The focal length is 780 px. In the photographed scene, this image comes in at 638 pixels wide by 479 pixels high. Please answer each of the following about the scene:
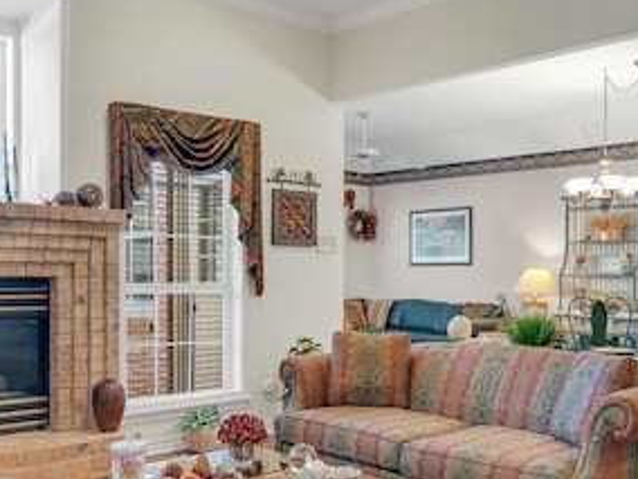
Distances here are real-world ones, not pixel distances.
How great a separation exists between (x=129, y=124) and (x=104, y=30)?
60 cm

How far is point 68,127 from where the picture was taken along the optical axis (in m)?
4.77

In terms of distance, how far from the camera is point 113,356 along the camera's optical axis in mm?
4767

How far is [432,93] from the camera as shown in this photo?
7446 millimetres

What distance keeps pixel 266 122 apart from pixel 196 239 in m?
0.99

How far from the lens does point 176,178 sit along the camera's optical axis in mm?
5407

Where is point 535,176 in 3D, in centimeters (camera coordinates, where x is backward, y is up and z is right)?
(-894, 73, 253)

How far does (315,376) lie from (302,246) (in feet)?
6.11

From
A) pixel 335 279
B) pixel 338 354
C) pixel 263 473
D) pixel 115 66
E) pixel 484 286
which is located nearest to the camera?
pixel 263 473

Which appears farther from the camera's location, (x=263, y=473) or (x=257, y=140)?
(x=257, y=140)

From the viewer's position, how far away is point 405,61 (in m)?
5.54

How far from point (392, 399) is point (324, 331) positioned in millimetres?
1877

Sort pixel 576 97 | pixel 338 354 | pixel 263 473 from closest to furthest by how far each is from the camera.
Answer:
pixel 263 473
pixel 338 354
pixel 576 97

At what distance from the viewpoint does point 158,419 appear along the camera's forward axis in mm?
5033

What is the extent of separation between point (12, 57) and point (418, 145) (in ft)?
18.5

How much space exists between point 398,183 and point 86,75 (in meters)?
6.28

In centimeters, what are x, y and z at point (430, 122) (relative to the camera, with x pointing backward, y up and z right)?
(-876, 131, 127)

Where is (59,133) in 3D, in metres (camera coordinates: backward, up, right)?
(-4.75, 0.62, -1.51)

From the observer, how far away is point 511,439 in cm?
325

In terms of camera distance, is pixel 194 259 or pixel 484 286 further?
pixel 484 286

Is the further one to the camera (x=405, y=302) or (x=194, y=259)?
(x=405, y=302)

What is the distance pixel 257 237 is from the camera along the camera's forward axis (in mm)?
5537

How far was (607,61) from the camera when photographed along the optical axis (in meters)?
6.26
